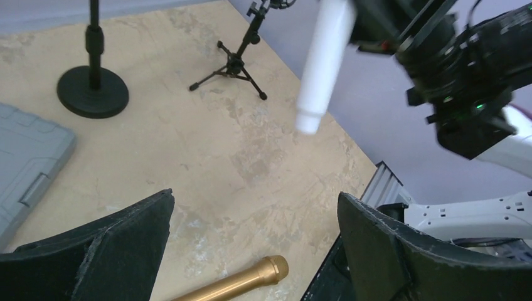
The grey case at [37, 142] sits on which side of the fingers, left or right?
Left

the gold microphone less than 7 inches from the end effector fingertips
Nope

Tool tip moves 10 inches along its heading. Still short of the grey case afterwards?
Nope

